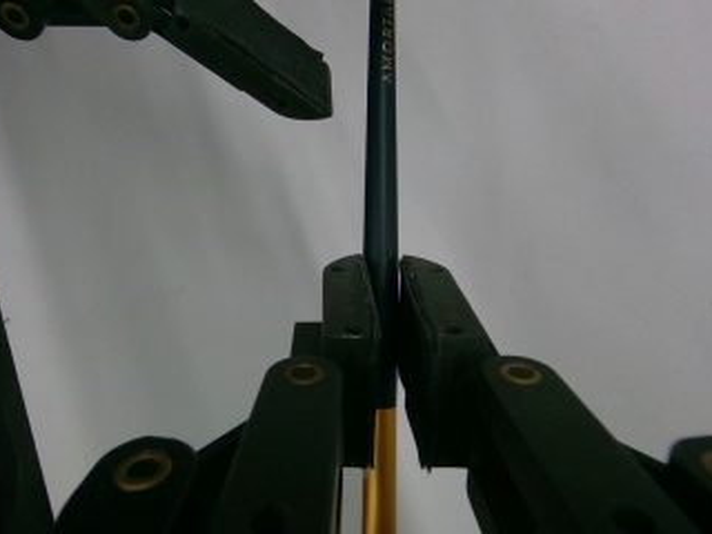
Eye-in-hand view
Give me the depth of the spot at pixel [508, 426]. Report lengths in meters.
around 0.062 meters
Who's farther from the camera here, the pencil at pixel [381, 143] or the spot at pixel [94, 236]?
the spot at pixel [94, 236]
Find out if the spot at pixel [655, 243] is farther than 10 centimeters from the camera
yes
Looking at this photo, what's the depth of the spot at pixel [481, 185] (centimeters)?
around 20.2 centimeters
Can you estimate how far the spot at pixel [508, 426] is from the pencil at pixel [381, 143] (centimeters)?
around 6.0 centimeters
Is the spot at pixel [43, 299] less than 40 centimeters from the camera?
yes
